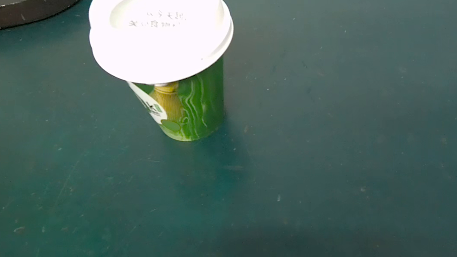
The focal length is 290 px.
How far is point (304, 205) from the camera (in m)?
0.175
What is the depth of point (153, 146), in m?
0.198
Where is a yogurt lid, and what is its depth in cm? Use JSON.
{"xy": [159, 14], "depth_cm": 15.4}
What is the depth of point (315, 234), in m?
0.165
